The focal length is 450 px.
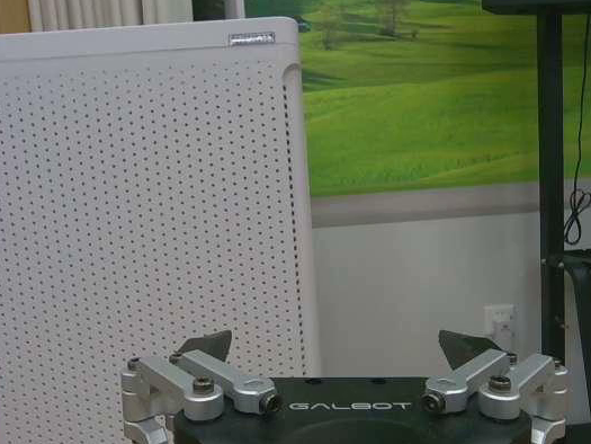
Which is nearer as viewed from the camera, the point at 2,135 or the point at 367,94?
the point at 2,135

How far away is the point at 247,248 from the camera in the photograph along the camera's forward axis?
0.71m

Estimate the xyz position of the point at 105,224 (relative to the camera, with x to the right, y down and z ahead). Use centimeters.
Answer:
(-30.2, 0.5, 71.4)

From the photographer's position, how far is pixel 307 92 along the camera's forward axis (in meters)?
1.19

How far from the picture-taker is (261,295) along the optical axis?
0.71 m

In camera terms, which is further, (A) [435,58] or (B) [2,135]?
(A) [435,58]

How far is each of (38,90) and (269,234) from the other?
420 millimetres

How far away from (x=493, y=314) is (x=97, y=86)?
1117 millimetres

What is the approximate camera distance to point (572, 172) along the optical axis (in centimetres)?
119.7

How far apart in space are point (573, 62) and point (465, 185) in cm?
43.7

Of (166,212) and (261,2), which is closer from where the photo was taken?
(166,212)

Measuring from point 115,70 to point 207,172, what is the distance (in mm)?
210

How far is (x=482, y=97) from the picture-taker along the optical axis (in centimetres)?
119.5

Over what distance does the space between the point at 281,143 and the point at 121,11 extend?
2.107 feet

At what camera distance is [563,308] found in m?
1.08

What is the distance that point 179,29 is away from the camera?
2.246 feet

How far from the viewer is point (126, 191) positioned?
0.71 meters

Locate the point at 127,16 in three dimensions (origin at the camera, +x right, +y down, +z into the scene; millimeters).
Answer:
(-391, -480, 1061)

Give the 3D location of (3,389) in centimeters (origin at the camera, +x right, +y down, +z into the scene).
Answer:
(-48.3, 27.8, 73.9)

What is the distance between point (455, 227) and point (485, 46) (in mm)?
493

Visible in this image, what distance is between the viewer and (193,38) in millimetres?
692
